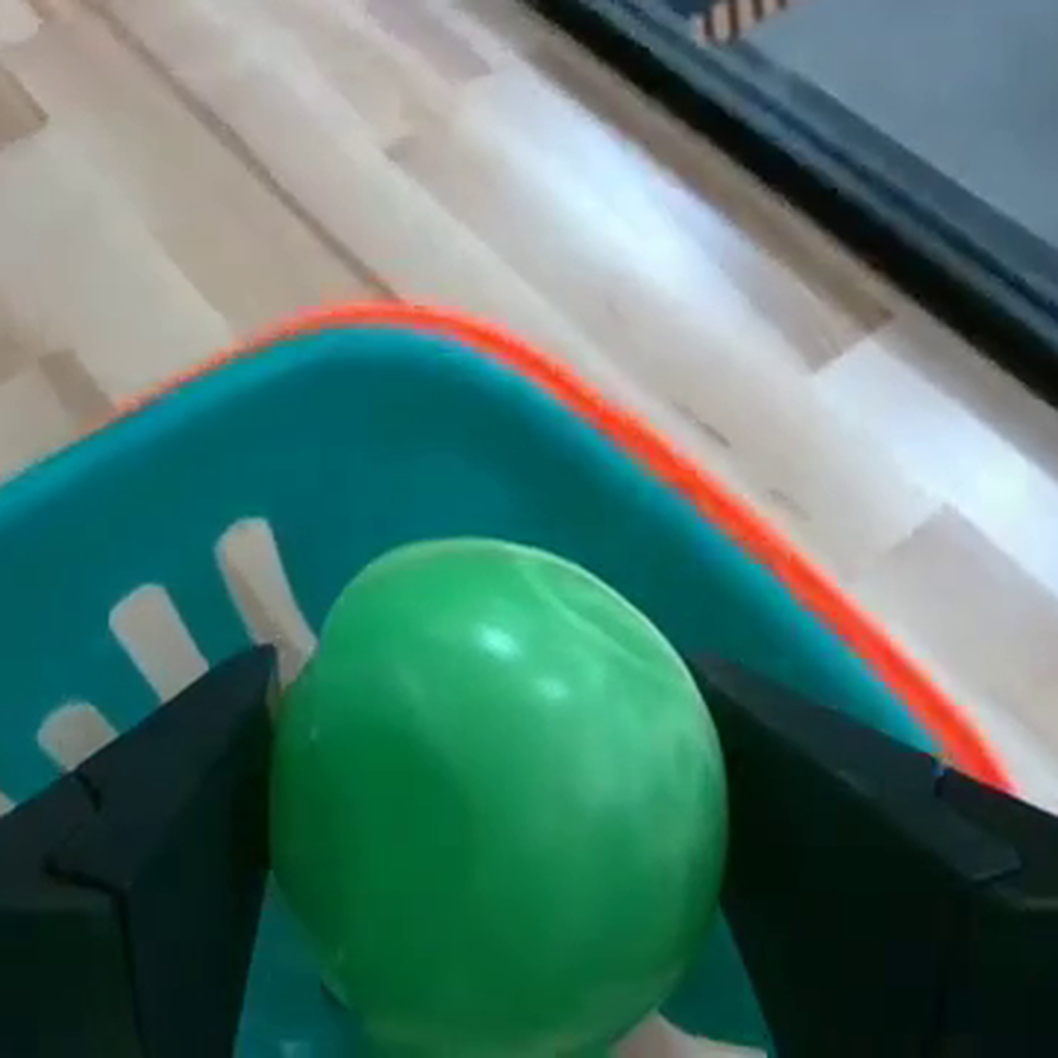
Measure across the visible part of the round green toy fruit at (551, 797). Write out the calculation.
True size ≈ 4.1 cm
Edges: (271, 797), (724, 797)
Size in the image = 724 - 271 = 453 px
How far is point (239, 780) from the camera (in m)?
0.086
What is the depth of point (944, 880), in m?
0.060
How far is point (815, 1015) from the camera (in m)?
0.076
